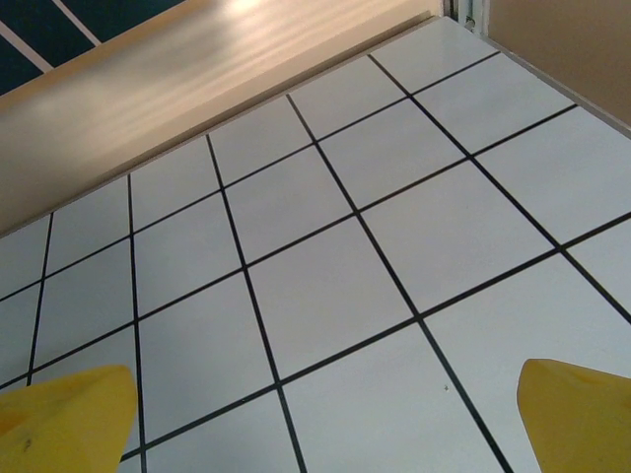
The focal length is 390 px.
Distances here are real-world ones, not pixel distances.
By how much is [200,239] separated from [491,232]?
23.6 centimetres

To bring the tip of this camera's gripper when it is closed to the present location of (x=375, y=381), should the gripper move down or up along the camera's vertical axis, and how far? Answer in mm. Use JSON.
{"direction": "down", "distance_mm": 51}

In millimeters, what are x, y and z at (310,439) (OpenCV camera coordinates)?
(-3, 117, 227)

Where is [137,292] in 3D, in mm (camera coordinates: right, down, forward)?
(-153, 44, 333)

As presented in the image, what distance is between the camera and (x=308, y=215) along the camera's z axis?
1.064ft

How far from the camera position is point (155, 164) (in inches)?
17.02

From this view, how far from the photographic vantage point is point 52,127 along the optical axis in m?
0.413

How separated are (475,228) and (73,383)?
0.254m

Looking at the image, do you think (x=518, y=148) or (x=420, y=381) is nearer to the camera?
(x=420, y=381)

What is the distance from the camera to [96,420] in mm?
78

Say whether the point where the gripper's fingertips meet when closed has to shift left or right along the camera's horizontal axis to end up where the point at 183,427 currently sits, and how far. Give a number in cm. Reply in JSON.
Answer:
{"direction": "left", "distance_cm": 8.8}

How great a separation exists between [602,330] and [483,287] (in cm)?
6.5

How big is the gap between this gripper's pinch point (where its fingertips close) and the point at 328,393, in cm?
15.7

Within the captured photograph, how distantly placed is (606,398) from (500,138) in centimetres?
28.1

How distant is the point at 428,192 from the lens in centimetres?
30.1

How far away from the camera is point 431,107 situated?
0.352m

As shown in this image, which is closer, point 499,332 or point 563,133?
point 499,332

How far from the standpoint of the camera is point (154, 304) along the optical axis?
32.0 cm

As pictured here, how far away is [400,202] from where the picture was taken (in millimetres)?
303

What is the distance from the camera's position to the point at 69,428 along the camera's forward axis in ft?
0.231

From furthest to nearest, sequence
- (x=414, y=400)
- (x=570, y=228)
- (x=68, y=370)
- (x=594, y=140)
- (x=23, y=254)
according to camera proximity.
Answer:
(x=23, y=254)
(x=68, y=370)
(x=594, y=140)
(x=570, y=228)
(x=414, y=400)

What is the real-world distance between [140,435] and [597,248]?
31.9 cm

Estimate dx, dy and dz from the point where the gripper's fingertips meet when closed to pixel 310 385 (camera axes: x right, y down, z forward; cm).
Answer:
(-0.5, 5.7, 15.2)

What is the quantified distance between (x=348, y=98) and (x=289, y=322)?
0.794 feet

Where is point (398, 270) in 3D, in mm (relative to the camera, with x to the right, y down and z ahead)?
(58, 21, 271)

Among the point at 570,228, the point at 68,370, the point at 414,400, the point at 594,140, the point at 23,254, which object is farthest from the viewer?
the point at 23,254

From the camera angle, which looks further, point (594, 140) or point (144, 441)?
point (594, 140)
